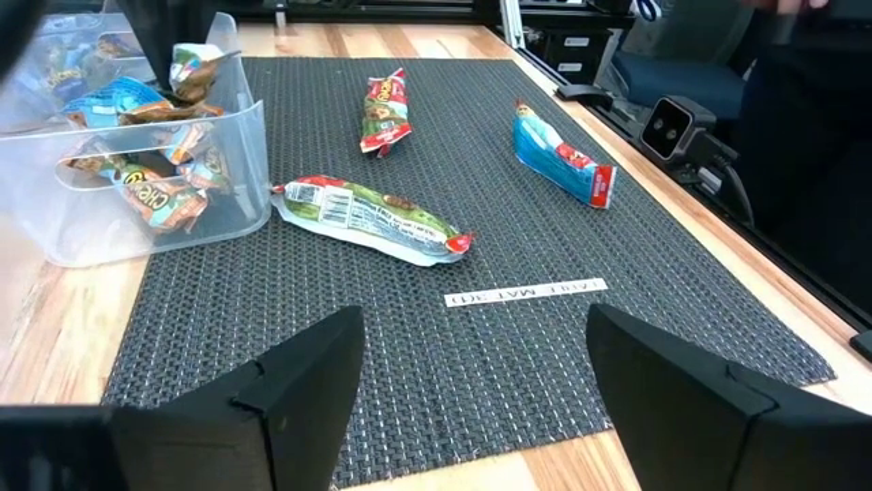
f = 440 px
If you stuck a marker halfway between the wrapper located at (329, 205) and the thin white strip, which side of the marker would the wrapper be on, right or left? Left
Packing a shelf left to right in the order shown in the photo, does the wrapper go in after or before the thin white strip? Before
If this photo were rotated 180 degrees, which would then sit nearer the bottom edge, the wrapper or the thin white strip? The wrapper
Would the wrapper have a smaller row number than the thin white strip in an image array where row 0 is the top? Yes
